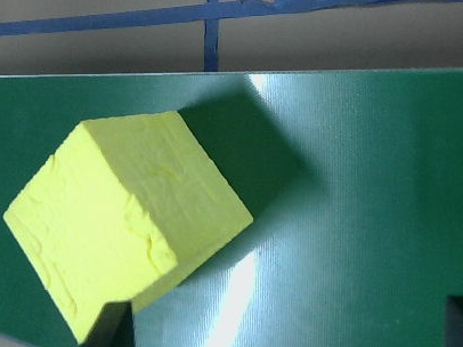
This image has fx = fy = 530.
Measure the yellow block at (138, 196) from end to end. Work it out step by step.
Real size ~ 8.4 cm
Edge pixels: (35, 270), (204, 150)
Size in the image = sqrt((204 - 35)**2 + (270 - 150)**2) = 207 px
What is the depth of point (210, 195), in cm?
21.6
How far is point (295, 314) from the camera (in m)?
0.22
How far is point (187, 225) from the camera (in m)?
0.20
